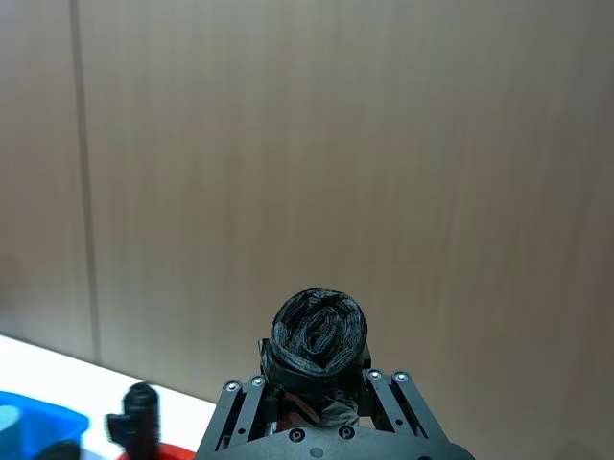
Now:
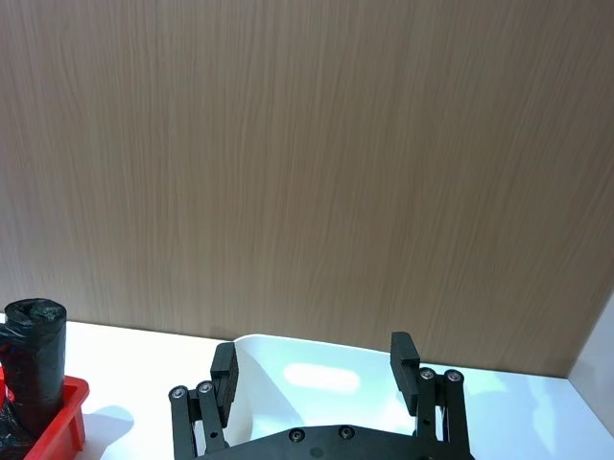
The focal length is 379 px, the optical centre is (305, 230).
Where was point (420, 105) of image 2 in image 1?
[610, 246]
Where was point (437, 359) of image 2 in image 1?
out of view
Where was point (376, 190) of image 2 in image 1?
[557, 324]
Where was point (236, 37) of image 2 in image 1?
[422, 183]
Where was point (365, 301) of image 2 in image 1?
[540, 441]
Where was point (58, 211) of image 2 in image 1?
[247, 314]
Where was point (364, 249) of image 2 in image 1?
[540, 384]
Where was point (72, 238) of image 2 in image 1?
[254, 338]
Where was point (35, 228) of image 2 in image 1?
[226, 326]
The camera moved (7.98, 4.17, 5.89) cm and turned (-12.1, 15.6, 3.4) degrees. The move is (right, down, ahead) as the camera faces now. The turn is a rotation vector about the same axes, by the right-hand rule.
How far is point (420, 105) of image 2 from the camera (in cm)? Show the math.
Same point in image 1: (610, 246)
Lens distortion: small
Without the rotation = (610, 246) rotated by (12.1, -15.6, -3.4) degrees = (469, 156)
Disparity in y = 156 - 105 = 51 px
Pixels from centre = 156 - 230 = -74 px
Depth = (focal length * move down - pixels from centre * move ahead) / disparity = (379 * 4.17 - (-74) * 5.89) / 51 = (1580.43 - (-435.86)) / 51 = 2016.29 / 51 = 39.5 cm
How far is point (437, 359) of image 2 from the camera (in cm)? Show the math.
Same point in image 1: out of view, so can't triangulate
Depth ~ 54.0 cm
